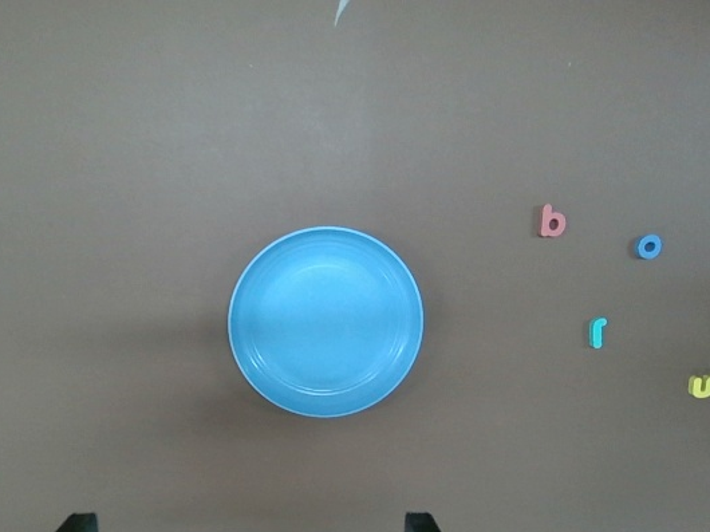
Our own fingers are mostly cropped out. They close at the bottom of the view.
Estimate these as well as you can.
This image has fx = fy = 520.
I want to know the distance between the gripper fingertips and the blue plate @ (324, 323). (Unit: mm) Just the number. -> 387
